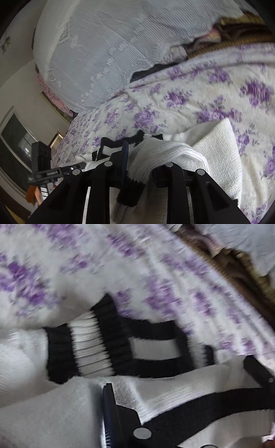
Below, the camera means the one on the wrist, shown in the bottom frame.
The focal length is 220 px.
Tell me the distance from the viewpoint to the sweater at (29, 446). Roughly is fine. Maybe 3 inches.
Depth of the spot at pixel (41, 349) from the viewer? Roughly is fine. The depth is 5 inches.
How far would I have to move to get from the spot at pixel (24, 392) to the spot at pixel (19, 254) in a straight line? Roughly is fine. The distance is about 5 inches.
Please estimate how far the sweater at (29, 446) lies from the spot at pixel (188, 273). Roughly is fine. The distance is about 13 inches.
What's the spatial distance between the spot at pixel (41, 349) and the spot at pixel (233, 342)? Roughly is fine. I'd say 13 inches.
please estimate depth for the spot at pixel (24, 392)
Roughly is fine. Roughly 4 inches from the viewpoint.
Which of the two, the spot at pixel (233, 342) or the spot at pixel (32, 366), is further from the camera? The spot at pixel (233, 342).
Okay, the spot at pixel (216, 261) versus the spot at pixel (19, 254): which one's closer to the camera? That would be the spot at pixel (19, 254).
